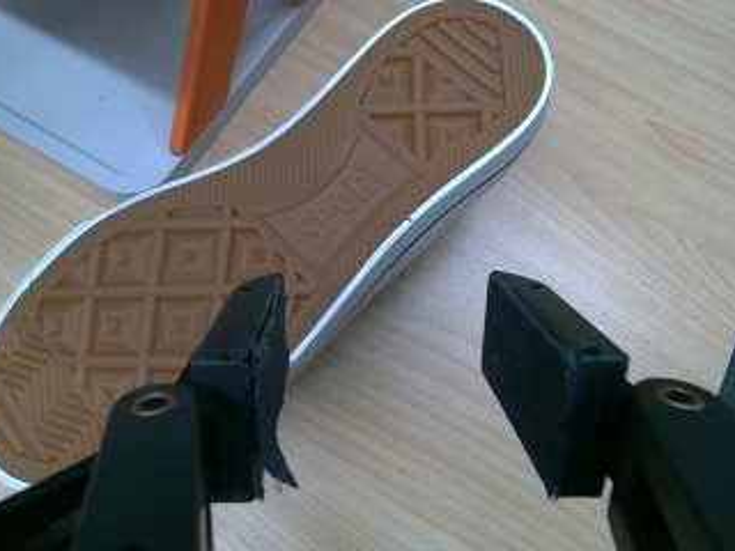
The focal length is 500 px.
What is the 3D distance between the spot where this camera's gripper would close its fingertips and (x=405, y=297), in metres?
0.121

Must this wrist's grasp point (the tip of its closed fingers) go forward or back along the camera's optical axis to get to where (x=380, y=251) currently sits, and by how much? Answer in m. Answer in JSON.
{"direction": "forward", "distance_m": 0.053}

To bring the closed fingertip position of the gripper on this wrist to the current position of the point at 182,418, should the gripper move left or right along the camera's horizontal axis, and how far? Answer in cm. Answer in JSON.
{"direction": "left", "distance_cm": 2.8}

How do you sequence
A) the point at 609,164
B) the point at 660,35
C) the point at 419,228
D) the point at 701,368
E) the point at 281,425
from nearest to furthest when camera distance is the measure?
the point at 419,228
the point at 281,425
the point at 701,368
the point at 609,164
the point at 660,35

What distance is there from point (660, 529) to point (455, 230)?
0.622 ft

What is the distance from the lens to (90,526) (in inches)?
1.90

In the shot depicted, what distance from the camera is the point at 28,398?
16.9 cm

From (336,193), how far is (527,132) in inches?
2.77

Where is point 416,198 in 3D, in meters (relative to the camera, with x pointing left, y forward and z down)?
(-0.017, 0.170, -0.026)

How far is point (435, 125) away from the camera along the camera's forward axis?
0.586 ft

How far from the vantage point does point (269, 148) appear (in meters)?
0.178

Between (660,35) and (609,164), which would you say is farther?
(660,35)

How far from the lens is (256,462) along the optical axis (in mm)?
76

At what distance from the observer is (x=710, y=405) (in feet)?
0.221

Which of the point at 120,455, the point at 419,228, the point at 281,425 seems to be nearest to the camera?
the point at 120,455

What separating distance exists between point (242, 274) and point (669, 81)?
263 mm

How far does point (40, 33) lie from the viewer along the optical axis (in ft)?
0.808

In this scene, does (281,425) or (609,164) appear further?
(609,164)

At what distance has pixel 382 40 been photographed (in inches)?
7.37

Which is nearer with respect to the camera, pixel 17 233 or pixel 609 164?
pixel 17 233

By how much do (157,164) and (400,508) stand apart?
0.612 ft

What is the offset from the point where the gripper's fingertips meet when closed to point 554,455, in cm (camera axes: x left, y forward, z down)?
(-2.5, -3.5, 2.1)

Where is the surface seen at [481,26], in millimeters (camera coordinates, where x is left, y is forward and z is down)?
(-42, 188, -93)

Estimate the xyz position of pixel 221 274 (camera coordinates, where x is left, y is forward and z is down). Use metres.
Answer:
(0.050, 0.168, 0.000)

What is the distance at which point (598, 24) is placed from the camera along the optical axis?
0.957 feet

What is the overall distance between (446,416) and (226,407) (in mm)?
161

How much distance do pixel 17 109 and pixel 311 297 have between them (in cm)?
18.7
